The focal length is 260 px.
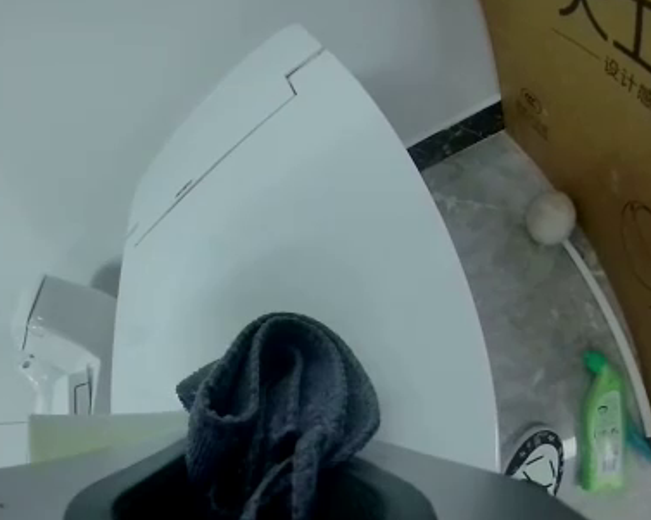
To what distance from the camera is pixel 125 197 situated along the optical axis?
548 millimetres

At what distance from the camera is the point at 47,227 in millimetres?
510

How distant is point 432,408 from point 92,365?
86.9 centimetres

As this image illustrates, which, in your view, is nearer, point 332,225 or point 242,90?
point 332,225

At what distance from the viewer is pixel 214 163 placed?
0.261 metres

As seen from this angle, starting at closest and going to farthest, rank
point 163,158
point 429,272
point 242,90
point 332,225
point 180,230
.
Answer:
point 429,272 < point 332,225 < point 180,230 < point 242,90 < point 163,158

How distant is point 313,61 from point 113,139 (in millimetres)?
480

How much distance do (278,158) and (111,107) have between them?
1.532 feet

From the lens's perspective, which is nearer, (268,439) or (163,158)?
(268,439)

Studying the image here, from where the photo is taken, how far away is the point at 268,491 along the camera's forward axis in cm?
5.8

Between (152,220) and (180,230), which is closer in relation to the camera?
(180,230)

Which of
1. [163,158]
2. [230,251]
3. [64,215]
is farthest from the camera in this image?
[64,215]

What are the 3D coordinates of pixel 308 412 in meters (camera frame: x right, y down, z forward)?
(-0.004, 0.049, 0.077)

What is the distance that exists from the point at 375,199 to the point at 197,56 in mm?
468

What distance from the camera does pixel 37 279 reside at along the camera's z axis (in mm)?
459

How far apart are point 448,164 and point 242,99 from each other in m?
0.577

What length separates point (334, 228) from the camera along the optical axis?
5.92 inches

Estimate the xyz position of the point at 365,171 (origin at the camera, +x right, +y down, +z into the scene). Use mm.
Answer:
(24, -51, 154)

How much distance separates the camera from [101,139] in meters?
0.412

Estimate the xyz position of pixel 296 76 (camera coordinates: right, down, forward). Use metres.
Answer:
(-0.020, -0.182, 0.238)

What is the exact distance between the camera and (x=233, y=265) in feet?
0.603

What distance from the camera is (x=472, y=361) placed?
0.093 m

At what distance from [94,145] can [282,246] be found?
586 millimetres
